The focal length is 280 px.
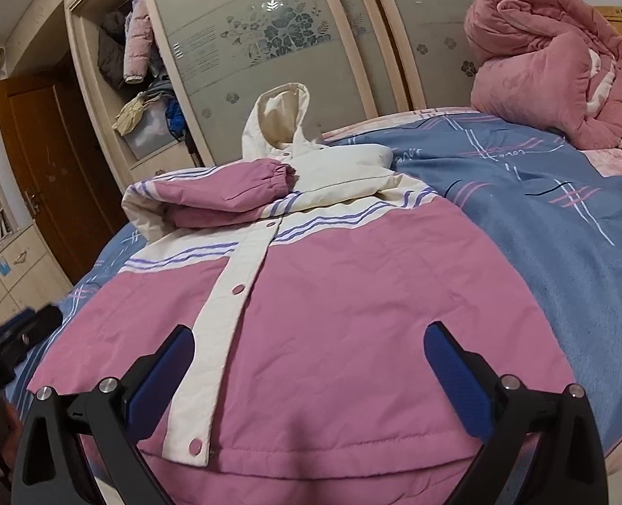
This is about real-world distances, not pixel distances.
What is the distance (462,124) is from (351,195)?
537 millimetres

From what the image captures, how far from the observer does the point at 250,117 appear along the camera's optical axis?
647 millimetres

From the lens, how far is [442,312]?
0.179m

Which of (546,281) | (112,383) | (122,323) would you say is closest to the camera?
(112,383)

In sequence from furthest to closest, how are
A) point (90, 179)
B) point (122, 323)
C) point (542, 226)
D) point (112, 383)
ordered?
point (90, 179)
point (122, 323)
point (542, 226)
point (112, 383)

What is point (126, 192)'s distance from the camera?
1.343ft

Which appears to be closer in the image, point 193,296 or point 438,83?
point 193,296

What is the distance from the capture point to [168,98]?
108.7 centimetres

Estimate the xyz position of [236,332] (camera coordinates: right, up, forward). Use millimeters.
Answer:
(-65, -70, 226)

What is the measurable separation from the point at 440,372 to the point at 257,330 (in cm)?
16.1

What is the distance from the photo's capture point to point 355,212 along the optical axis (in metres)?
0.355

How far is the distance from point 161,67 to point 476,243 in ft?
5.326

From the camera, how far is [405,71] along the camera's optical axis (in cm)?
93.0

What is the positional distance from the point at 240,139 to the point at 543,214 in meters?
1.199

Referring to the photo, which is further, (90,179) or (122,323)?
(90,179)

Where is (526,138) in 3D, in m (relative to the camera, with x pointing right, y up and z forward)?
(0.485, 0.253, 0.437)

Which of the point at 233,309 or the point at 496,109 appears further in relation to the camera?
the point at 496,109

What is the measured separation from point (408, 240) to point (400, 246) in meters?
0.013

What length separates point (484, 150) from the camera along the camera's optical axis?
0.456 metres

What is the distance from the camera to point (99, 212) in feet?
5.977

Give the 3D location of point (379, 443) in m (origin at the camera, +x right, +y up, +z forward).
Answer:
(0.038, -0.107, 0.124)

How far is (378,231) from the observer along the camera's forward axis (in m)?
0.290

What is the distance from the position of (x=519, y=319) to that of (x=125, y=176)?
5.641ft
